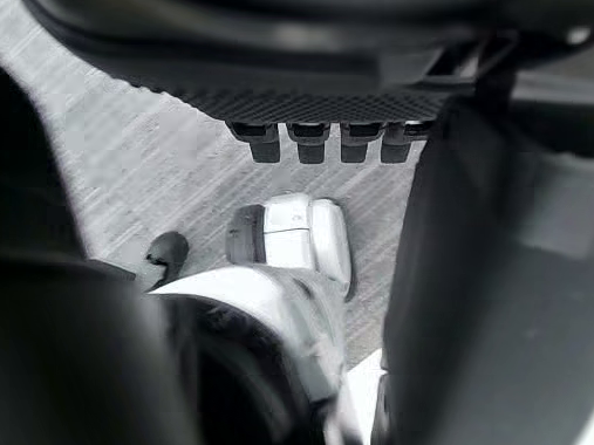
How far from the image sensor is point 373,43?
0.051 meters

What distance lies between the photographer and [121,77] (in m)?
0.068

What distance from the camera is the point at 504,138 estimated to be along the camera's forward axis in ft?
0.138

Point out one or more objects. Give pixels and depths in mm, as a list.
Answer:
- floor (111, 159): 651 mm

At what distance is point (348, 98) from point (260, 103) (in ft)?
0.064

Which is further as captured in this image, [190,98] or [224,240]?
[224,240]

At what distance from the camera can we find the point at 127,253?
0.665 m

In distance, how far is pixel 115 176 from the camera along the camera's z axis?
0.653 m

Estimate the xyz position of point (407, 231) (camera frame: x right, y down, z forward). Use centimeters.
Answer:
(2.3, 0.2, 6.9)

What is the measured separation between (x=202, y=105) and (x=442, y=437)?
84 millimetres

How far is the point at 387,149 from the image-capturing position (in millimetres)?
140

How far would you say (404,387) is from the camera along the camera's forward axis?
0.224 ft

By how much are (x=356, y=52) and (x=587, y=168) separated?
3.5cm

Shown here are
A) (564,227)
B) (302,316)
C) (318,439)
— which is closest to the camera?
(564,227)

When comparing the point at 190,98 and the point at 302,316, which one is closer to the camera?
the point at 190,98

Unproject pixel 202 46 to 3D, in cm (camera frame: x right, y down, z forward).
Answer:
(-1.5, -2.8, 5.6)

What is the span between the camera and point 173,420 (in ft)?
0.232

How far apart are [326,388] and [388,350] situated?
7.0 centimetres
